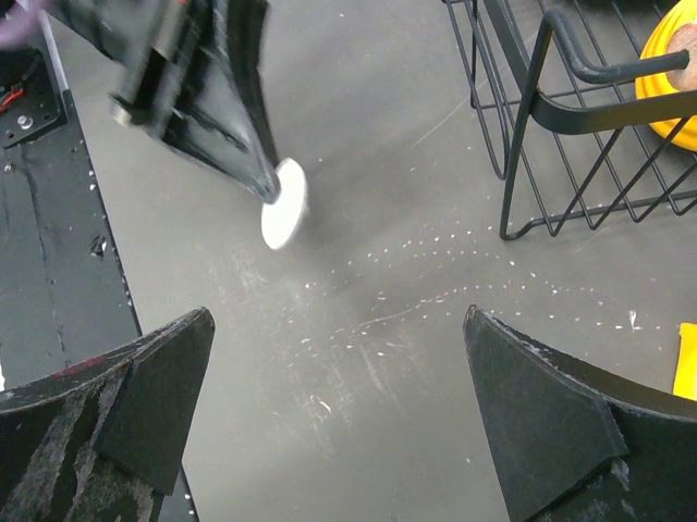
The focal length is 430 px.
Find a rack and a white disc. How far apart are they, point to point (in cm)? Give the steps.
Rack: at (562, 119), depth ≈ 16.8 cm
White disc: at (281, 218), depth ≈ 25.3 cm
Gap across the image ≈ 12.8 cm
Depth gap = 25.3 - 16.8 = 8.5 cm
Total distance = √(gap across the image² + depth gap²) = √(12.8² + 8.5²) = 15.4 cm
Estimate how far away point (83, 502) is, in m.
0.078
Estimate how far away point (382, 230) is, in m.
0.328
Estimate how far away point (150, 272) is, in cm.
35.4
